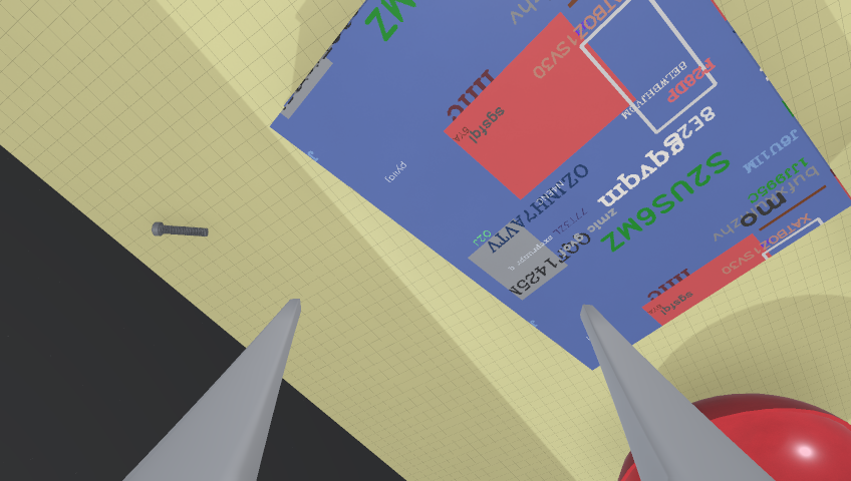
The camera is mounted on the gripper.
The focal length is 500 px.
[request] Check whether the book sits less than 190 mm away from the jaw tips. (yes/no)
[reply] Yes.
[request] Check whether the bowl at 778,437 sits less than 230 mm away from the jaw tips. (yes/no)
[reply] No.
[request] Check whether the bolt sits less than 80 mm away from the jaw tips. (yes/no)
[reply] No.
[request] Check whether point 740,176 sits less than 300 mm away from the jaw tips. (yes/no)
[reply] Yes.
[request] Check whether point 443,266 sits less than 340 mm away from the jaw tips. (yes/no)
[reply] Yes.
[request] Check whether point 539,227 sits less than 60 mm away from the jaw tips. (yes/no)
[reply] No.
